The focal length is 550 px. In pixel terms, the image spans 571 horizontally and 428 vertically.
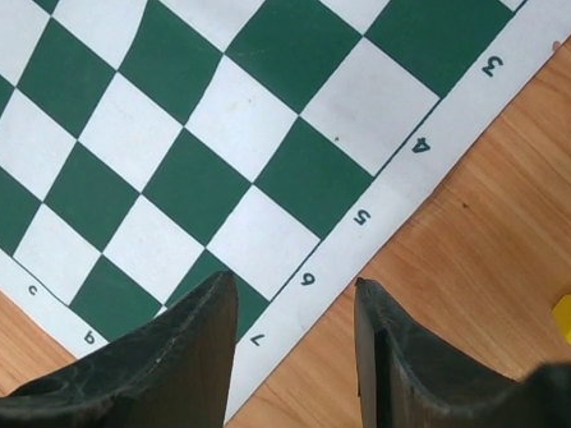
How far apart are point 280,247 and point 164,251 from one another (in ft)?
0.179

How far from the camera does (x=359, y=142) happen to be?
0.682 ft

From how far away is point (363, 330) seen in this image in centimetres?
11.3

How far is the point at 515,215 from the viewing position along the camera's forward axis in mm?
199

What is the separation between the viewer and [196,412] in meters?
0.101

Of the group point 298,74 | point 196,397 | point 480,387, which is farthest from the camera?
point 298,74

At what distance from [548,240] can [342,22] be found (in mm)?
110

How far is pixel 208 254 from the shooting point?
0.240 m

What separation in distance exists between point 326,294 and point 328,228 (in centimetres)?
2.9

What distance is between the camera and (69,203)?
0.256 meters

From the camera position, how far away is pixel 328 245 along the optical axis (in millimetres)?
222

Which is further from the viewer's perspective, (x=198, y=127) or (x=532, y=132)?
(x=198, y=127)

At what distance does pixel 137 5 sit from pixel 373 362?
18.4 centimetres

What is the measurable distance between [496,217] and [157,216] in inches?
5.55

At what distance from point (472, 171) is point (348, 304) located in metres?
0.074

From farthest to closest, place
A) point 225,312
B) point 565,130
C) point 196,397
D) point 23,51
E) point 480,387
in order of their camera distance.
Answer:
point 23,51
point 565,130
point 225,312
point 196,397
point 480,387

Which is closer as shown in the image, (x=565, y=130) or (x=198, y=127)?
(x=565, y=130)

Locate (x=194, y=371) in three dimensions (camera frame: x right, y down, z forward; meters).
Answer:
(-0.016, 0.028, 0.099)

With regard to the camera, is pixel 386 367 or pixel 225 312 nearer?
pixel 386 367

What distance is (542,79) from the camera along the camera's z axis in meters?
0.185

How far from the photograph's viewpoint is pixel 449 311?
0.706 feet

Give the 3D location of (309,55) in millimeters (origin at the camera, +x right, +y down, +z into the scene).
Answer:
(9, -59, 206)

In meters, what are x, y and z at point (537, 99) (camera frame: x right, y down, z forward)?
(0.088, -0.040, 0.187)
